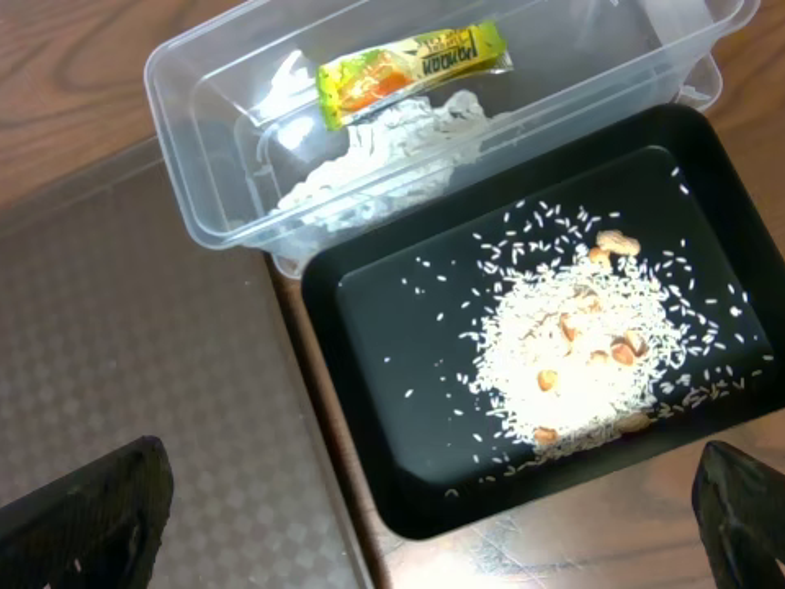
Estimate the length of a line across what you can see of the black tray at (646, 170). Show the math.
Real size ≈ 27.6 cm
Opposite edges: (340, 400), (769, 238)
Size in the image = √((769 − 340)² + (400 − 238)²) = 459 px
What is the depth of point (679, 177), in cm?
35.0
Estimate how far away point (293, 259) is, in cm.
37.5
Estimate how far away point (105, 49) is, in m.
0.440
